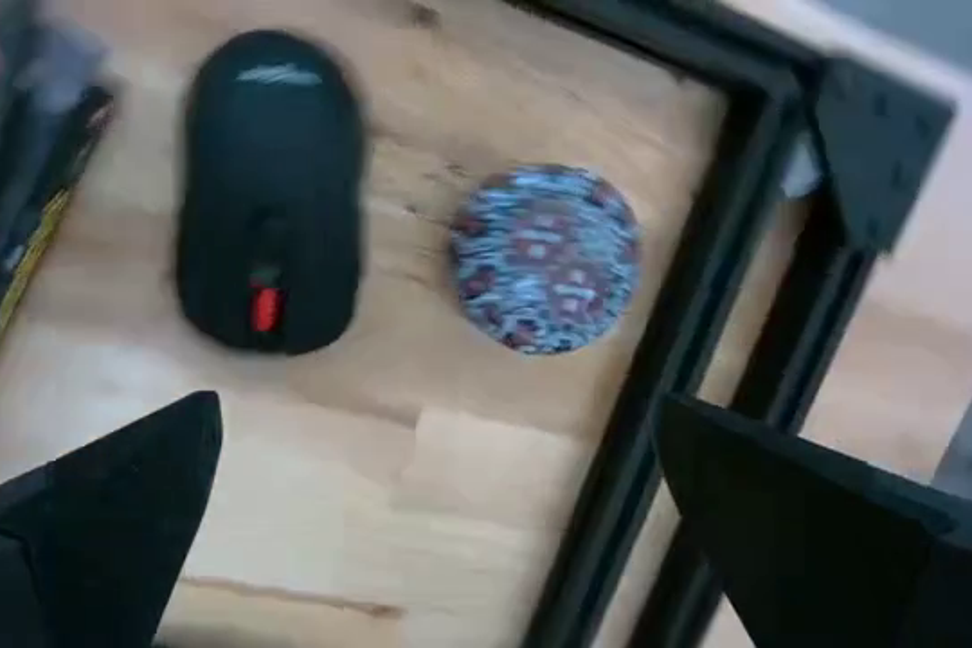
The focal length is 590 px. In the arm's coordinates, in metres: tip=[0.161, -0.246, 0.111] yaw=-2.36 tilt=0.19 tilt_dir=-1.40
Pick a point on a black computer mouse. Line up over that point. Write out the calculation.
Black computer mouse: at (269, 189)
Where the gripper would land: (394, 309)
Gap right in the image ≈ -0.041 m
Gap up in the image ≈ 0.044 m
Image right, in the arm's axes = (cos(yaw), sin(yaw)) = (cos(-2.36), sin(-2.36)) = (-0.710, -0.704)
Image up, in the arm's axes = (-sin(yaw), cos(yaw)) = (0.704, -0.710)
Move = gap right × image right + gap up × image up = -0.041 × (-0.710, -0.704) + 0.044 × (0.704, -0.710) = (0.060, -0.002) m
Goal = tip + move = (0.161, -0.246) + (0.060, -0.002) = (0.221, -0.248) m
Distance to move = √(0.060² + (-0.002)²) = 0.060 m
Lined up before moving (within 0.02 m)? 0.060 ≥ 0.02, so no
